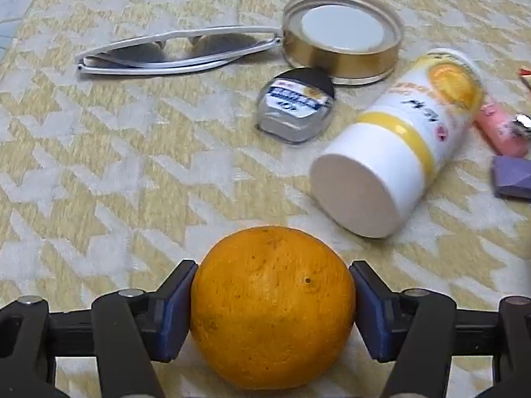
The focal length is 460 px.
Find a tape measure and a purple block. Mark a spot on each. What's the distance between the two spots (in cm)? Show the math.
Tape measure: at (296, 103), depth: about 23.7 cm
Purple block: at (525, 177), depth: about 21.6 cm
Gap in the image plane: about 12.5 cm
Depth gap = 23.7 - 21.6 = 2.1 cm
Total distance = sqrt(gap in the image plane^2 + depth gap^2) = sqrt(12.5^2 + 2.1^2) = 12.7 cm
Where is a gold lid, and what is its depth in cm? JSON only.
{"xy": [342, 35], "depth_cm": 27.6}
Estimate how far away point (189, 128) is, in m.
0.24
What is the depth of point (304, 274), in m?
0.12
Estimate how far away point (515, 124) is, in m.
0.22
